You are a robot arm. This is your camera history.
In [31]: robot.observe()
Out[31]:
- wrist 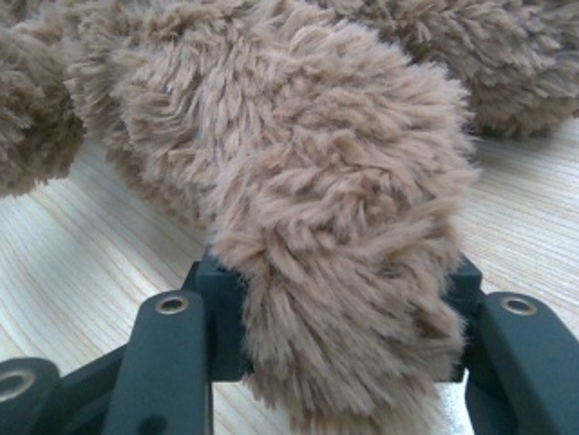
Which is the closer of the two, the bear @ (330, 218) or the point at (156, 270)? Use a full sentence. Of the point at (156, 270) and the bear @ (330, 218), the one nearer the lens is the bear @ (330, 218).
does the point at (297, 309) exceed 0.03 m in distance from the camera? yes
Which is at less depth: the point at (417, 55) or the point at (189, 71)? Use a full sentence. Looking at the point at (417, 55) and the point at (189, 71), the camera sits closer to the point at (189, 71).
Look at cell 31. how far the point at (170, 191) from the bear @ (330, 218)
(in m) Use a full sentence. A straight line from the point at (170, 191) to the bear @ (330, 218) would be 0.049 m long.
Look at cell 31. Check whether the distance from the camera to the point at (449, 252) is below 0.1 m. yes
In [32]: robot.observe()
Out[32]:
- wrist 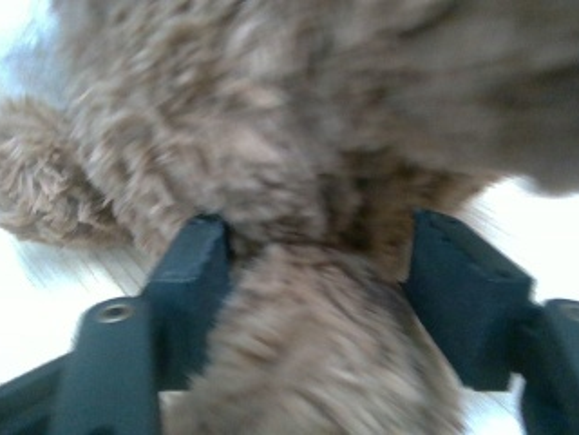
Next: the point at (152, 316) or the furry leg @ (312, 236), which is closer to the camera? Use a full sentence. Between the point at (152, 316) and the furry leg @ (312, 236), the one more in the foreground is the point at (152, 316).
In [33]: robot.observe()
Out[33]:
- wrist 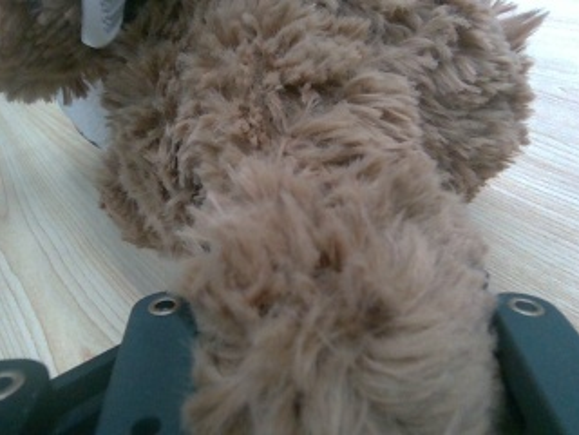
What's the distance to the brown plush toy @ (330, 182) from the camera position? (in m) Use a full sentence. The brown plush toy @ (330, 182) appears at a camera distance of 0.079 m.
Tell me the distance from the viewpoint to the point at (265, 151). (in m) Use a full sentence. The point at (265, 151) has a depth from the camera of 0.086 m.
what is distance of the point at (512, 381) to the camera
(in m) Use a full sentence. The point at (512, 381) lies at roughly 0.061 m from the camera.
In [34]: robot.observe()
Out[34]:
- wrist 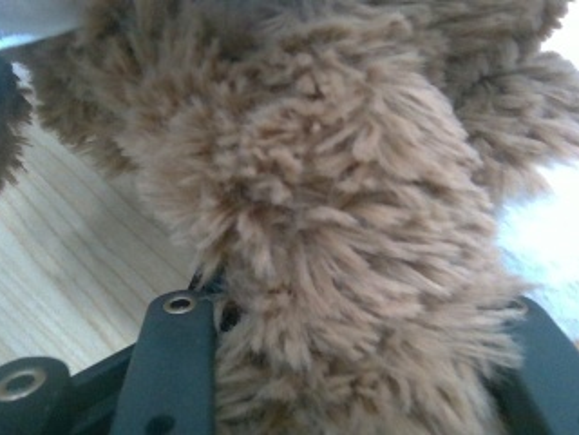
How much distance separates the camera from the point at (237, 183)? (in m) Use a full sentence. The camera sees the point at (237, 183) at a depth of 0.072 m.
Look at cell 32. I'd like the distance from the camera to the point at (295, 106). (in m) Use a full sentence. From the lens, the point at (295, 106) is about 0.083 m away.
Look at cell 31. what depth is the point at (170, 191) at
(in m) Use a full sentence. From the look of it, the point at (170, 191) is 0.101 m from the camera.
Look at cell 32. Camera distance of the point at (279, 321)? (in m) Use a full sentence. Relative to the camera, the point at (279, 321) sits at a depth of 0.079 m.
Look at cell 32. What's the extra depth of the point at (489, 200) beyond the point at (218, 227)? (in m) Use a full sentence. The additional distance from the camera to the point at (489, 200), beyond the point at (218, 227), is 0.069 m.
